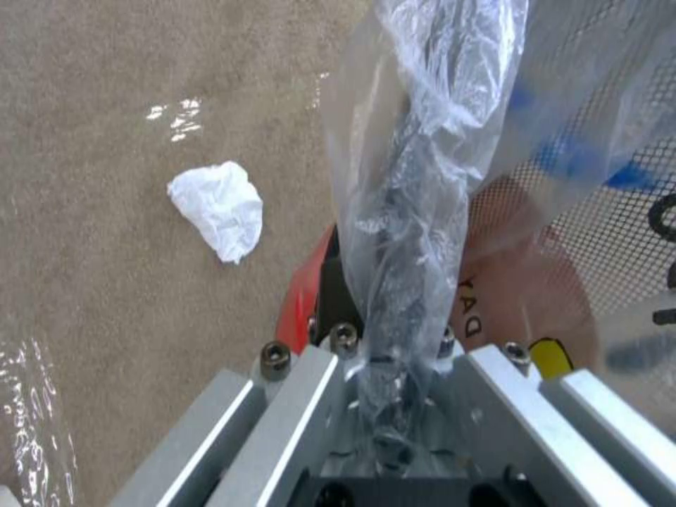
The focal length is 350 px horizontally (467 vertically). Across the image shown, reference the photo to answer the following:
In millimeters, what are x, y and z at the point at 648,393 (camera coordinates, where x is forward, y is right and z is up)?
(185, 168, -57)

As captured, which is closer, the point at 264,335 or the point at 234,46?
the point at 264,335

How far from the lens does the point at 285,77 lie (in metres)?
0.525

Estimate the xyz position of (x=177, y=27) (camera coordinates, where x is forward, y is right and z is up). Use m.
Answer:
(0.478, -0.223, 0.236)

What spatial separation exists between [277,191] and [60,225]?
0.248 m

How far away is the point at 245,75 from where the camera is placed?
0.501 metres

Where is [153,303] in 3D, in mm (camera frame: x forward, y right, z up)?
(394, -212, -43)

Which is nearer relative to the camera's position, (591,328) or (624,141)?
(624,141)

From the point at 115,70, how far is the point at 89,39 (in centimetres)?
4.1

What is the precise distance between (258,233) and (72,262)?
204 millimetres

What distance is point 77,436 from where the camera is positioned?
0.344 metres

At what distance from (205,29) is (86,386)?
1.243 ft

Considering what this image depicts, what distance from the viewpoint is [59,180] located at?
385 mm

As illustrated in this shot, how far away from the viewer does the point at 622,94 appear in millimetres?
162

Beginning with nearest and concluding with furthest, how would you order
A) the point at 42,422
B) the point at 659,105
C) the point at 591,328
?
1. the point at 659,105
2. the point at 591,328
3. the point at 42,422

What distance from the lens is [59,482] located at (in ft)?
1.089

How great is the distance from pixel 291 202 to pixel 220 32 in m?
0.217

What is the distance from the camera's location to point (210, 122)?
46.5cm

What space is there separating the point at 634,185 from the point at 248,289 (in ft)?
1.241

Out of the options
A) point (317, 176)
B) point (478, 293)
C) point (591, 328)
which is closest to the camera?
point (591, 328)

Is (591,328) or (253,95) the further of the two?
(253,95)

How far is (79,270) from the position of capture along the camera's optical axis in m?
0.374

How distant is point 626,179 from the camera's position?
18.0 centimetres
